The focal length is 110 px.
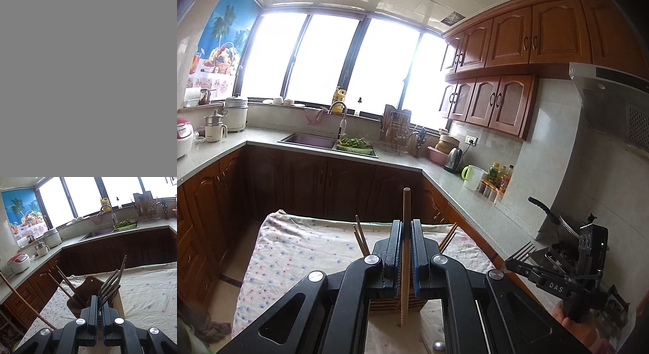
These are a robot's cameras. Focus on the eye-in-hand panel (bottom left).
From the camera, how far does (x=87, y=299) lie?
1.191 ft

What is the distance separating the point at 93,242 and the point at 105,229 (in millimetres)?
438

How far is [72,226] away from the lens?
2.028 m

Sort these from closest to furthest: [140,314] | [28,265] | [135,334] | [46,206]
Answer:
[135,334] → [140,314] → [28,265] → [46,206]

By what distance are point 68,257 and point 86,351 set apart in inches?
57.80

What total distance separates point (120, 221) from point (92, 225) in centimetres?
48.1

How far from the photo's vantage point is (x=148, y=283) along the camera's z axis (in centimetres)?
45.4

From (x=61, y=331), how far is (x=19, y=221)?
220.3 cm

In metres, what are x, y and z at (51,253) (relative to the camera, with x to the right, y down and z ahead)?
(-0.530, -0.176, 1.568)

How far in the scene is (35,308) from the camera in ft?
3.680

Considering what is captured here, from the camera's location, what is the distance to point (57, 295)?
0.637 m

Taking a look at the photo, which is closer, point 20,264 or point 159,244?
point 159,244

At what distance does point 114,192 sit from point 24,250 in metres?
1.748

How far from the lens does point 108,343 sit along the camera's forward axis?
0.212 ft

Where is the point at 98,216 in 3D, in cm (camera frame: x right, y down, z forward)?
(14.2, -78.3, 172.8)

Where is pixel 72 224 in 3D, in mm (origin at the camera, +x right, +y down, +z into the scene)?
(-306, -748, 2016)

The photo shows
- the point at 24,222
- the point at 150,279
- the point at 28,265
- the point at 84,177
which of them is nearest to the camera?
the point at 150,279

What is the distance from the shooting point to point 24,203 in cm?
176.9

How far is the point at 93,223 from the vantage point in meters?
1.820

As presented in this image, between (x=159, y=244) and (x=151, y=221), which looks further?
(x=151, y=221)

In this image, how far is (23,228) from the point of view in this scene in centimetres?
177.5

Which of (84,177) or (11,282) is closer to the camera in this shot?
(11,282)

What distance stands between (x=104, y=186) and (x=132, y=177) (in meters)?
0.516
